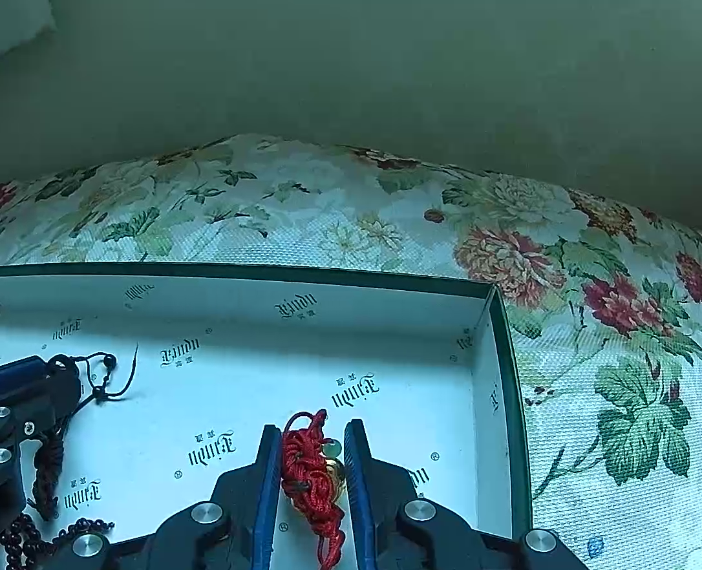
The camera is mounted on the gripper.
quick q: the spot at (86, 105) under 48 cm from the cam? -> yes
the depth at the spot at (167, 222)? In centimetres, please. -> About 22.8 cm from the camera.
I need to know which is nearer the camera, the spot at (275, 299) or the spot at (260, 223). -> The spot at (275, 299) is nearer.
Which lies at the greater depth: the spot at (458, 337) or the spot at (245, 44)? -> The spot at (245, 44) is deeper.
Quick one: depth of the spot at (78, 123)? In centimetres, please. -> The camera is 33.8 cm from the spot at (78, 123).
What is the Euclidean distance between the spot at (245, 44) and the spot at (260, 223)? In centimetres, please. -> My estimate is 20.4 cm.
